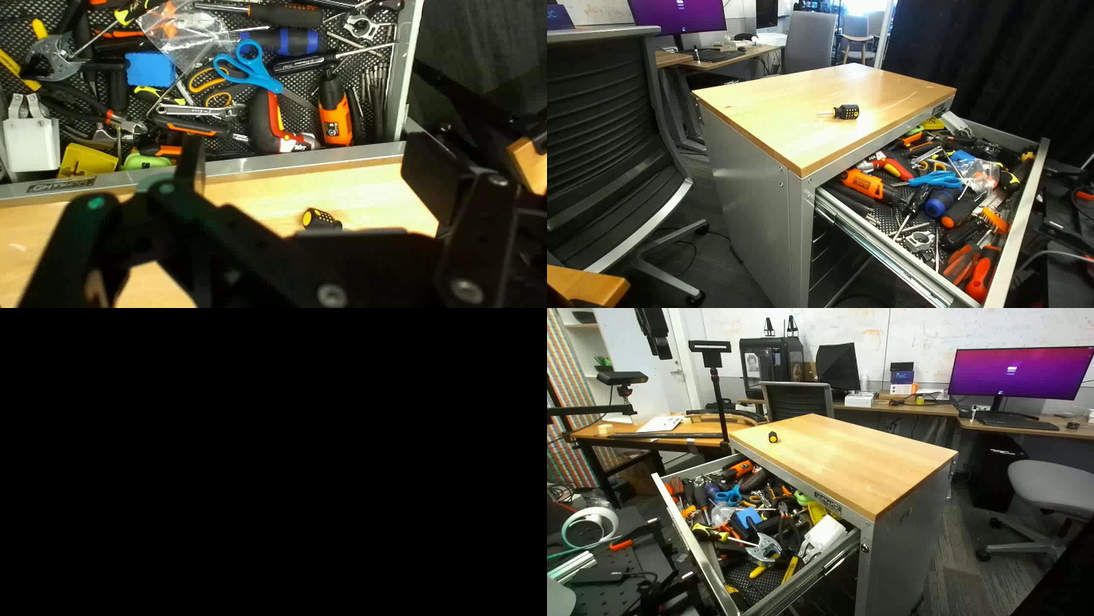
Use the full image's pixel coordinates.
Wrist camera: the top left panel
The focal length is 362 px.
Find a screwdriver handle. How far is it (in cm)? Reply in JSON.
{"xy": [321, 219], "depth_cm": 59.1}
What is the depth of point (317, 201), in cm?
59.5
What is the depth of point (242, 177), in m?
0.580
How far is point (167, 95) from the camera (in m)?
0.603
